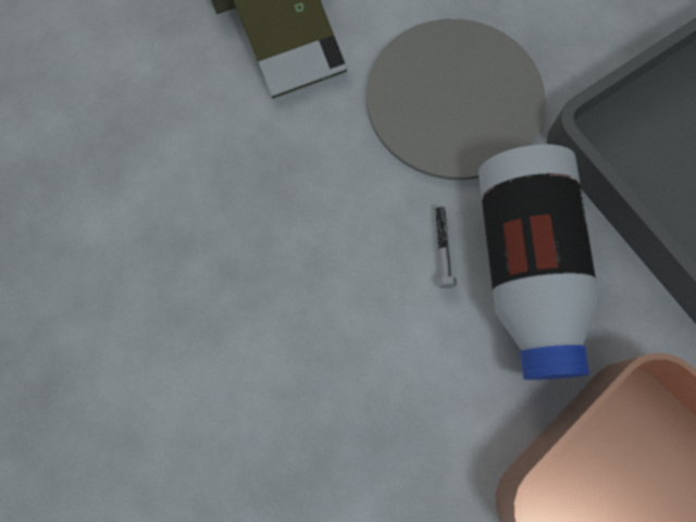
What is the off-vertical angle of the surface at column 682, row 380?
approximately 0°
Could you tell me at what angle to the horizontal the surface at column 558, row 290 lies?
approximately 3°
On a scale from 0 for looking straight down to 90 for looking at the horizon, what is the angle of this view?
approximately 16°
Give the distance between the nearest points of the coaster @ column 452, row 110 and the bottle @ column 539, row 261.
approximately 0.6 cm
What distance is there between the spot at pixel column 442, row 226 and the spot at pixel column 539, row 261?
approximately 6.3 cm
